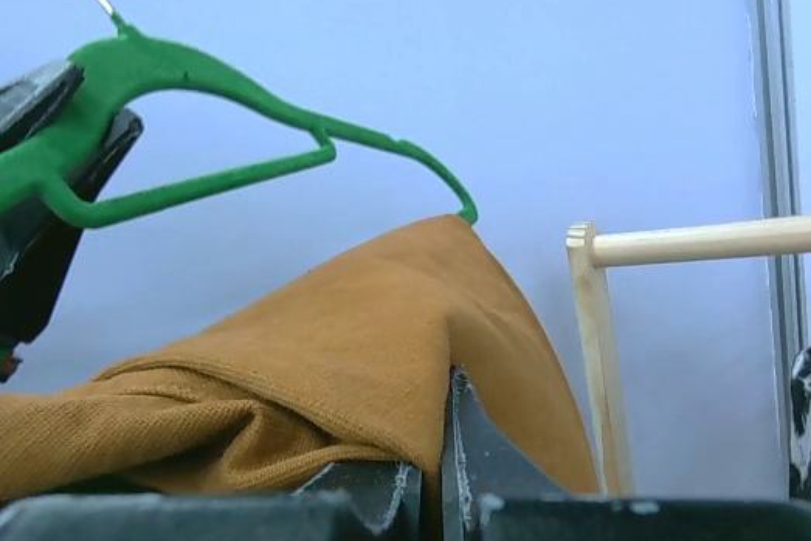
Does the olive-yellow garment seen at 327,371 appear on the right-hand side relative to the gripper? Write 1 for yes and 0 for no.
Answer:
0
